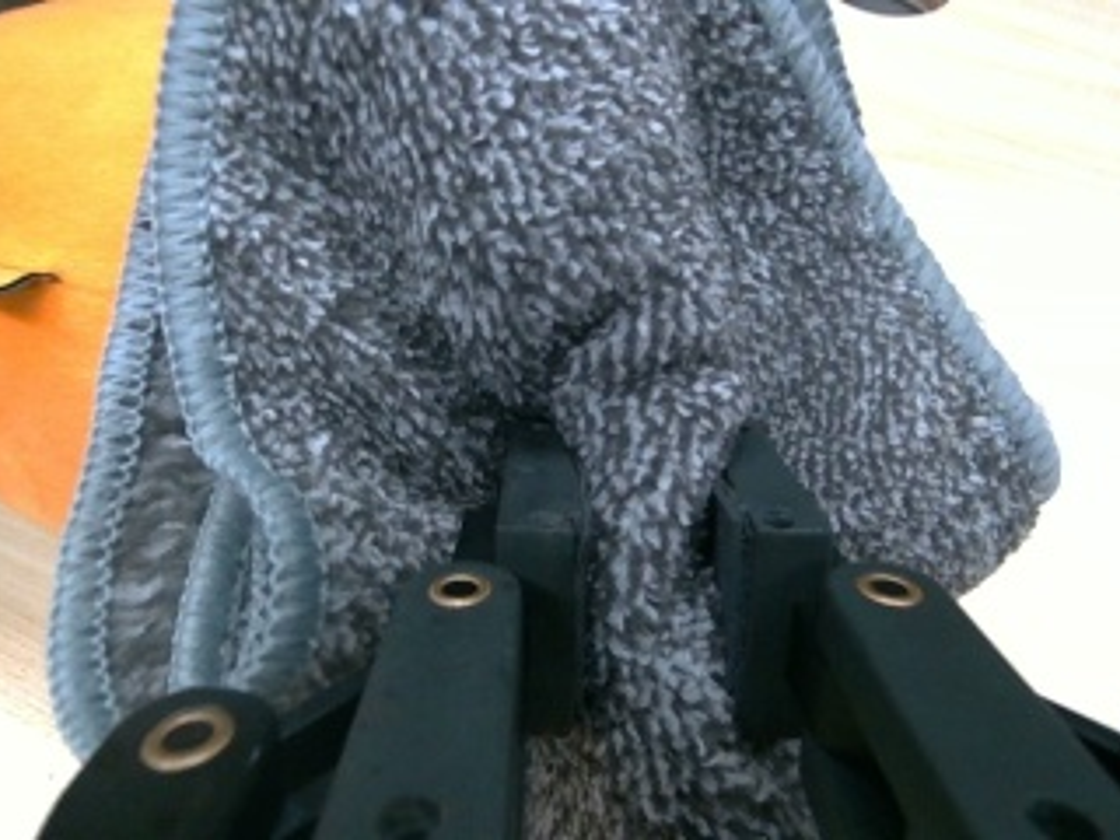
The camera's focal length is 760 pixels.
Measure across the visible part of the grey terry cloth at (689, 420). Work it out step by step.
True size: about 12.4 cm
Opposite edges: (99, 420), (1041, 420)
Apparent size = 1041 - 99 = 942 px
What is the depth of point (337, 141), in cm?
8.4
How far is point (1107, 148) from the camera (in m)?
0.244
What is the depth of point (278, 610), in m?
0.085
